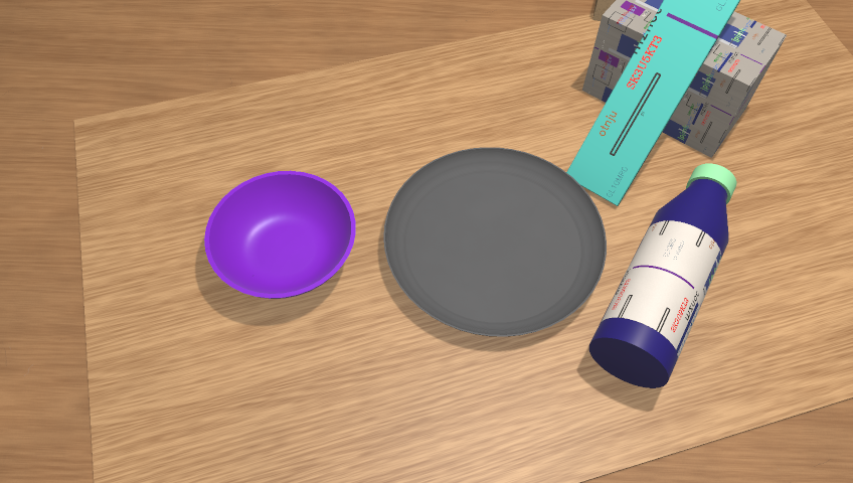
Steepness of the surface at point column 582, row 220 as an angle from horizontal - 31°
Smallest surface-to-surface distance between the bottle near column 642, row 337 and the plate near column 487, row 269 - 1.4 cm
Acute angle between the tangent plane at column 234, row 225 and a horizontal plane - 50°
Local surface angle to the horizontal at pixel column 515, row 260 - 0°
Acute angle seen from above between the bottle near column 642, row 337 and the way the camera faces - 30°
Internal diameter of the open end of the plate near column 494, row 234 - 14.8 cm
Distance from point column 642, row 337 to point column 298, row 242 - 23.4 cm
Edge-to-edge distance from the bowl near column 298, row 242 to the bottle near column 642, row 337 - 16.0 cm
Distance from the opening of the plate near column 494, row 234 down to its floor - 1.2 cm
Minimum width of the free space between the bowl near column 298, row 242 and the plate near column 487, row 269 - 2.1 cm
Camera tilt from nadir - 32°
